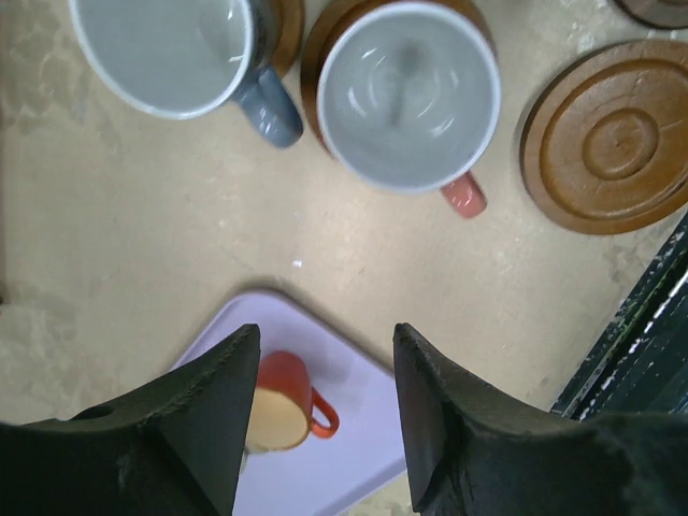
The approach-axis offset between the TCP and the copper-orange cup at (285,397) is 4 cm.
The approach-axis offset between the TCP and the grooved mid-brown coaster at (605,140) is 13 cm.
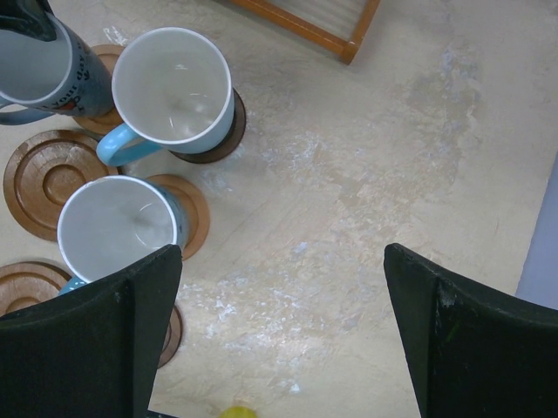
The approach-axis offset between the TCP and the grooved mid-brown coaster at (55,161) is 16 cm.
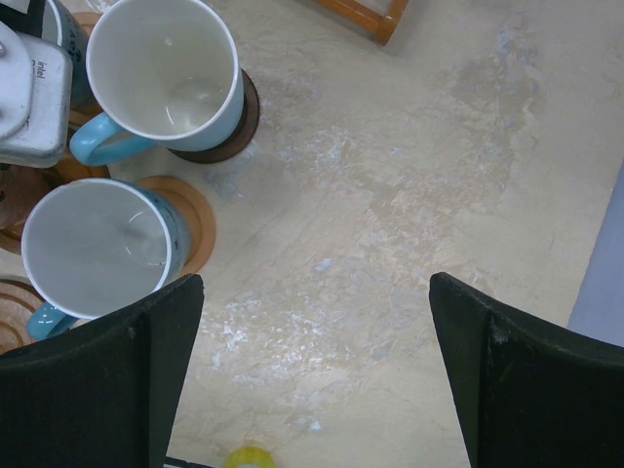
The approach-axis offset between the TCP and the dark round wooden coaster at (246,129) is 19 cm.
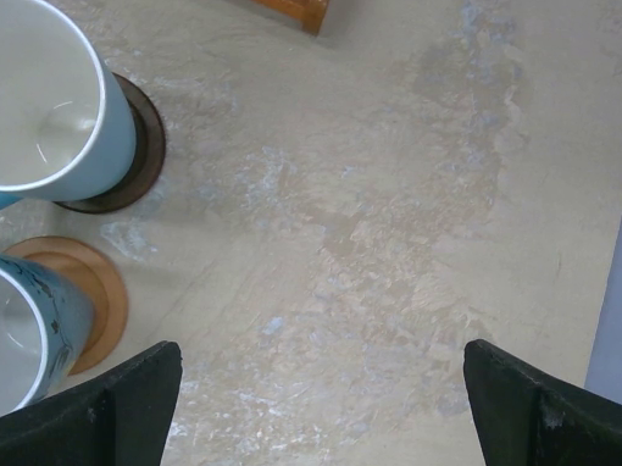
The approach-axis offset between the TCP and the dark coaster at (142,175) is 17 cm.
